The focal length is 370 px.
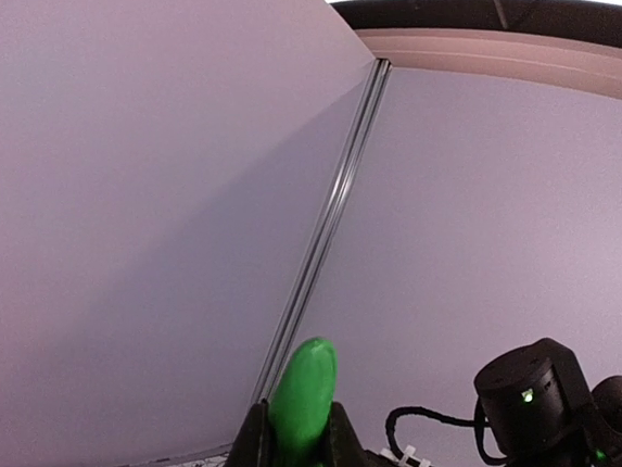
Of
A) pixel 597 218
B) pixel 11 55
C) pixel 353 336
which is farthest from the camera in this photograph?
pixel 353 336

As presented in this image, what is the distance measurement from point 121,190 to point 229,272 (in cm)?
24.8

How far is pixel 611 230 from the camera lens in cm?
46.5

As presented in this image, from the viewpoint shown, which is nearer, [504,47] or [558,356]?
[558,356]

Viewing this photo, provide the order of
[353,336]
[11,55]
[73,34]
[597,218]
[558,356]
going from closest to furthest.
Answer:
[558,356], [11,55], [73,34], [597,218], [353,336]

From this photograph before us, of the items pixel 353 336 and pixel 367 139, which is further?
pixel 367 139

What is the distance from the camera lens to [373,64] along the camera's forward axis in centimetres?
77.2

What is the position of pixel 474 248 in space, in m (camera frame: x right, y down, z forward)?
(0.283, 0.025, 0.597)

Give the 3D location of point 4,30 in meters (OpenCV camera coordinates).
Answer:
(-0.339, -0.227, 0.270)

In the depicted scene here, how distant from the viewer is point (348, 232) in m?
0.757

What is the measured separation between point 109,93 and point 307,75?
365mm

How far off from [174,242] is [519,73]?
166.5 cm

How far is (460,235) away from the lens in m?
0.618

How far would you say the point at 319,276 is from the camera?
77.6 centimetres

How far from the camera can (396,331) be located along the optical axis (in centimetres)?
64.9

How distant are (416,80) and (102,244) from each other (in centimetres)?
68.0

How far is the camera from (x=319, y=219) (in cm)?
77.3

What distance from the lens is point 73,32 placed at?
33.3 cm

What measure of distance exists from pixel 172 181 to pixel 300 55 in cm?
32.2

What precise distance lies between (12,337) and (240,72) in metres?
0.511

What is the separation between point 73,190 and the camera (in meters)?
0.396

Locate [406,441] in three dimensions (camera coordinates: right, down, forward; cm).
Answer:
(17.5, 37.2, 58.0)
